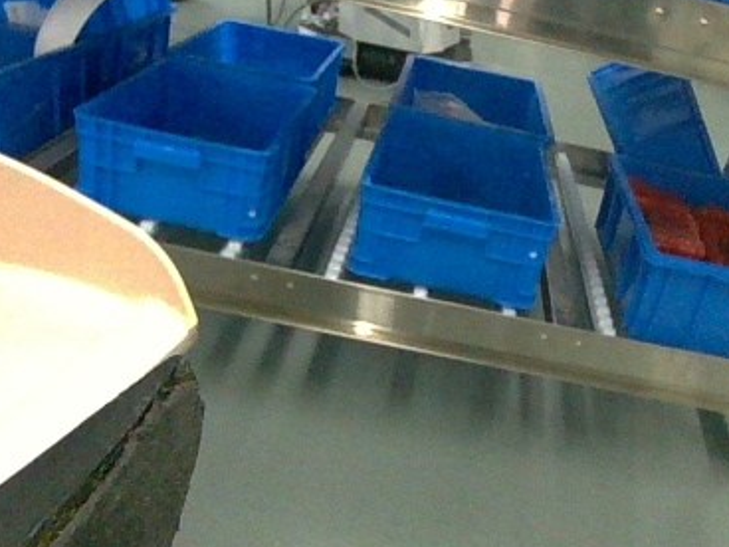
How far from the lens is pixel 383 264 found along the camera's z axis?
1321mm

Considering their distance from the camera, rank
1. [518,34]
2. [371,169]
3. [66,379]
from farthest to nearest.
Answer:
1. [371,169]
2. [518,34]
3. [66,379]

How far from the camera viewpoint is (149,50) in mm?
1929

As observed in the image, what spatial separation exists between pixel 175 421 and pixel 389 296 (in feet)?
3.733

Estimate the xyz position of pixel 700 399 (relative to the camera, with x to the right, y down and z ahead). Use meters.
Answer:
(0.541, 0.204, 1.248)

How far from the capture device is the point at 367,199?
1.243m

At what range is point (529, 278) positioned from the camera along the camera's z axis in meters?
1.294

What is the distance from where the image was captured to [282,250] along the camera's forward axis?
1.337 metres

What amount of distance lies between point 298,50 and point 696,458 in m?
1.341

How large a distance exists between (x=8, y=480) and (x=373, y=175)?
1.234 meters

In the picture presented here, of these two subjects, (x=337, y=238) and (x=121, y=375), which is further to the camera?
(x=337, y=238)

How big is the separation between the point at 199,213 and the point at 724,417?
3.747 ft

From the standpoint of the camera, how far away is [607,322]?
129.6 cm

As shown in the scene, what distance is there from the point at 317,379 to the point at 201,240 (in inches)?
15.42

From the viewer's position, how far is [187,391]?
0.108 metres

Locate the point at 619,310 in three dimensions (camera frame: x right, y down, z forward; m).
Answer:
(0.436, 0.063, 1.335)

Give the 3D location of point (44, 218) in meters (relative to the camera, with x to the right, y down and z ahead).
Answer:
(-0.109, -0.019, 0.286)

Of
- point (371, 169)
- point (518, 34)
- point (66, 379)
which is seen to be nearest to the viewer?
point (66, 379)

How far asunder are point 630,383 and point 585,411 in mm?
372

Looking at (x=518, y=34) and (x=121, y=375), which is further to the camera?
(x=518, y=34)

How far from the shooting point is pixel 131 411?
0.091 metres

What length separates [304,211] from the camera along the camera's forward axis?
145.4 centimetres

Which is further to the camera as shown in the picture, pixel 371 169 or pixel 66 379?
pixel 371 169
